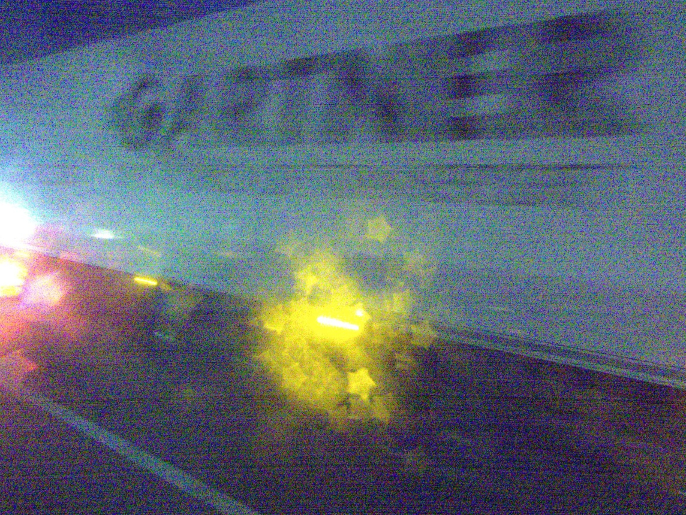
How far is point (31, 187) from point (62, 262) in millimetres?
1530

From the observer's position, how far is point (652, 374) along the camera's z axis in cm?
245

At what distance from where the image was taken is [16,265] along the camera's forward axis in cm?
687

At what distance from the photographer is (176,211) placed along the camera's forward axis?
482 cm

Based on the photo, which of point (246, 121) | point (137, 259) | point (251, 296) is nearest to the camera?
point (251, 296)

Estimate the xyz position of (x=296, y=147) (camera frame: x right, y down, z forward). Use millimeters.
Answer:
(-440, -985, 4008)

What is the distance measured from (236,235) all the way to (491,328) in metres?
2.63

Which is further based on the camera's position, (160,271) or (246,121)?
(160,271)

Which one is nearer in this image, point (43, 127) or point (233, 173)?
point (233, 173)

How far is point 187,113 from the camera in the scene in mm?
4854

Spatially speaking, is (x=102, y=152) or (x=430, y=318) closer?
(x=430, y=318)

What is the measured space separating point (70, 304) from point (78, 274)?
47cm

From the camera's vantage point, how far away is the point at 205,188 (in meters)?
4.61

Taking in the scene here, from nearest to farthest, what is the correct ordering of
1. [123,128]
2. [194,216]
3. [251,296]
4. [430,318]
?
[430,318] < [251,296] < [194,216] < [123,128]

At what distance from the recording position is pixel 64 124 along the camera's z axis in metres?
6.26

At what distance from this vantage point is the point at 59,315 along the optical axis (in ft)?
20.5

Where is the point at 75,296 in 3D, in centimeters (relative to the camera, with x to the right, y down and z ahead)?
(-368, 53, 590)

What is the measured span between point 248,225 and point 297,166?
0.77 metres

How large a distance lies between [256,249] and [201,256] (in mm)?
756

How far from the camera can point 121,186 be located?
541 cm

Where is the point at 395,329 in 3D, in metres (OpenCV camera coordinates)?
(0.41, 0.55, 3.29)

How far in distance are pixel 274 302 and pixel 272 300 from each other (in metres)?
0.03

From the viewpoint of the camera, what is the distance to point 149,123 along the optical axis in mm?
5226
